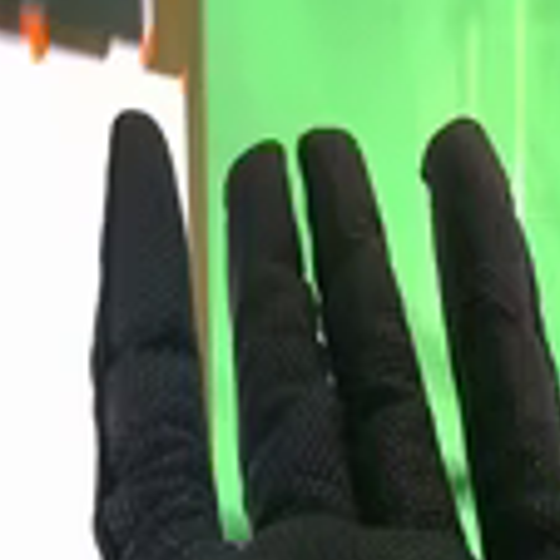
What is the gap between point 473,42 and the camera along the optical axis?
1.200 meters

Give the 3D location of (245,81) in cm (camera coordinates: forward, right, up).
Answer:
(128.9, -7.4, 25.3)

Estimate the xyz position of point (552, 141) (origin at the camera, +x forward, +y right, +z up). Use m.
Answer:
(1.198, 0.626, 0.179)

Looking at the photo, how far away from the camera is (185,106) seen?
461mm

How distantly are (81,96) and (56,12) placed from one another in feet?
0.099

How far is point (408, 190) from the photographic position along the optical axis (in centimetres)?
126.1

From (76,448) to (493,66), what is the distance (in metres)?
1.114

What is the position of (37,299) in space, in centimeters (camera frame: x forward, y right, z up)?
(27.2, -10.6, -0.4)

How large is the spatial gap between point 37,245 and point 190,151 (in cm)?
20.9

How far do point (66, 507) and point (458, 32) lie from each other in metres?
1.101

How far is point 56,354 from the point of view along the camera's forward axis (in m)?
0.288

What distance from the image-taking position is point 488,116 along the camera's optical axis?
3.980 feet

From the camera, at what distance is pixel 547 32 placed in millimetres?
1177

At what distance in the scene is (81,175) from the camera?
30.7 centimetres

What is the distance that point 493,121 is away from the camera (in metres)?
1.213

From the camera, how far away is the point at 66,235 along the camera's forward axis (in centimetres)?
29.6
